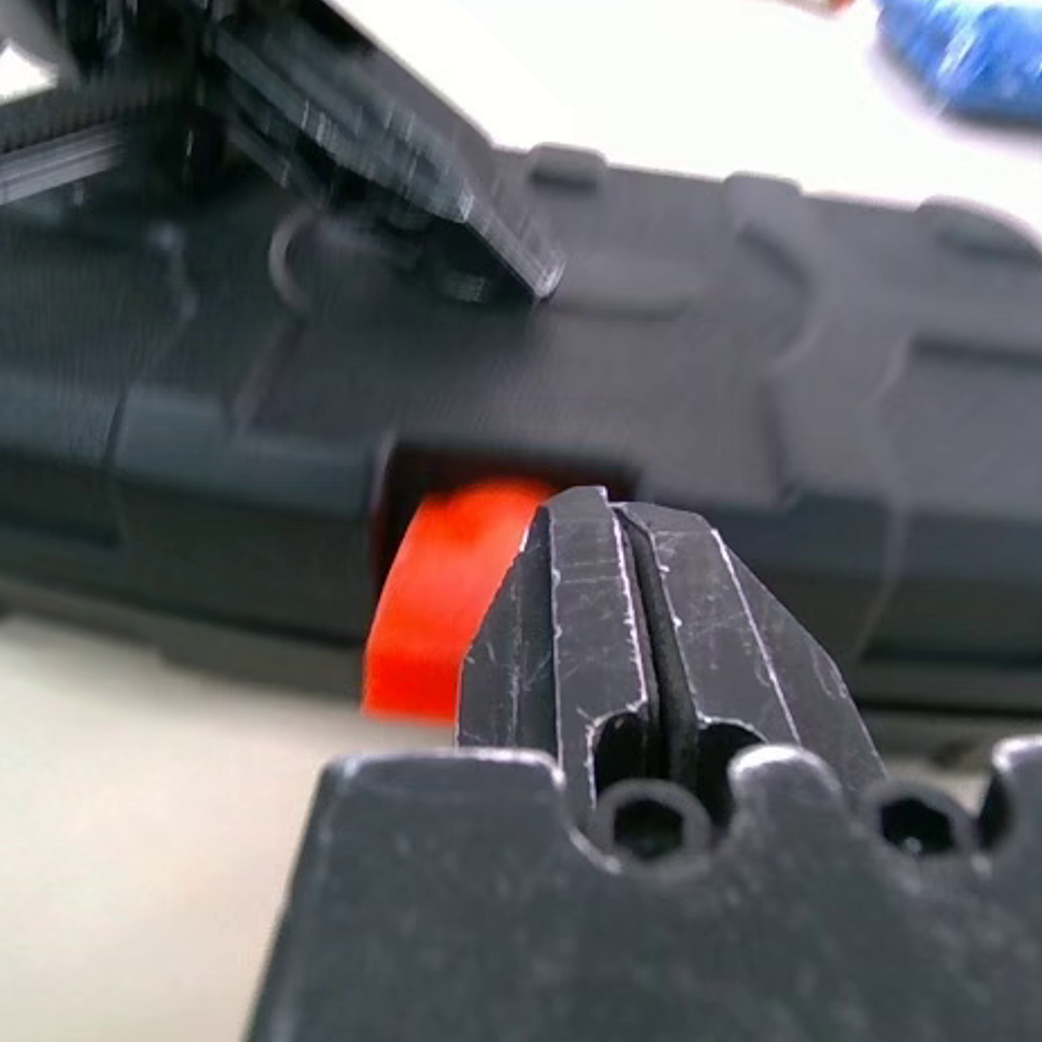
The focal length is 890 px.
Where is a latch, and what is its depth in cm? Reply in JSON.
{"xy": [435, 602], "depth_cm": 11.3}
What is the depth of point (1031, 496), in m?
0.14
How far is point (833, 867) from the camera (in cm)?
4.5
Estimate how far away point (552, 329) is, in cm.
15.3
